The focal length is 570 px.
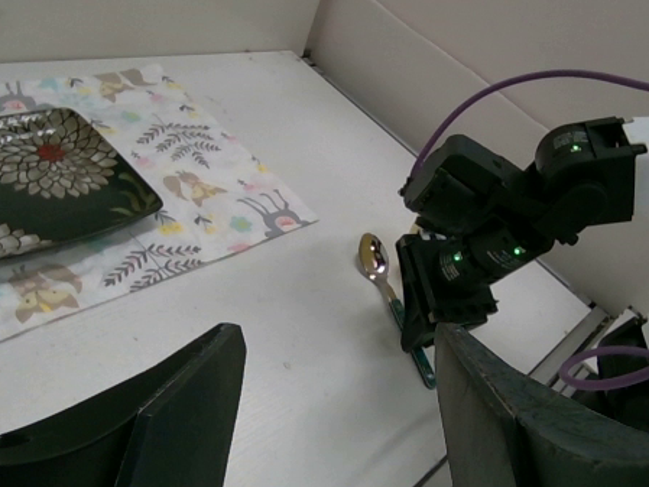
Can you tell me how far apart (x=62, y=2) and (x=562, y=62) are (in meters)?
0.673

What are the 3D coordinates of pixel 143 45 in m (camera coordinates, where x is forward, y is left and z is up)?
(0.854, 0.263, 0.288)

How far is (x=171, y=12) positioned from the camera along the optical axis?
2.785ft

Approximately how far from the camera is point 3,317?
1.569 feet

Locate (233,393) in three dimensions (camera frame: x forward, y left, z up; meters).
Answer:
(0.137, 0.022, -0.036)

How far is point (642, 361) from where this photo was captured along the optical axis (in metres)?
0.506

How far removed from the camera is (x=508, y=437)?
74mm

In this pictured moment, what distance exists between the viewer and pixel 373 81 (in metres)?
1.039

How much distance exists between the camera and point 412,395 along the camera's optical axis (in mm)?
569

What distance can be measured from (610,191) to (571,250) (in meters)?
0.497

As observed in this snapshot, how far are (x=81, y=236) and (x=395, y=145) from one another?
0.554 metres

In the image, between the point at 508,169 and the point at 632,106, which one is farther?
the point at 632,106

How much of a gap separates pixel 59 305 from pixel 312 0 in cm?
74.6

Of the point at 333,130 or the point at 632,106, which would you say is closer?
the point at 632,106

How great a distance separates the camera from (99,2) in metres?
0.766

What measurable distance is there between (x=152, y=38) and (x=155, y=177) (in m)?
0.294

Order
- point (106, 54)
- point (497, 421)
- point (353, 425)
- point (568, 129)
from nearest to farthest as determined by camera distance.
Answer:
point (497, 421), point (568, 129), point (353, 425), point (106, 54)

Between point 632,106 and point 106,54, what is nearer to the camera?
point 632,106

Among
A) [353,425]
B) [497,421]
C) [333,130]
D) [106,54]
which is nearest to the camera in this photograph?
[497,421]

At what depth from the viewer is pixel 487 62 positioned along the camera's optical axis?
2.890 feet

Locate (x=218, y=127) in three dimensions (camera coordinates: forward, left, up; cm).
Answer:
(79.5, 14.4, 15.8)

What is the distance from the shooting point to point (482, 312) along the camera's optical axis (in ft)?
1.761

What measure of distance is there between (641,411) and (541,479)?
1.786 feet
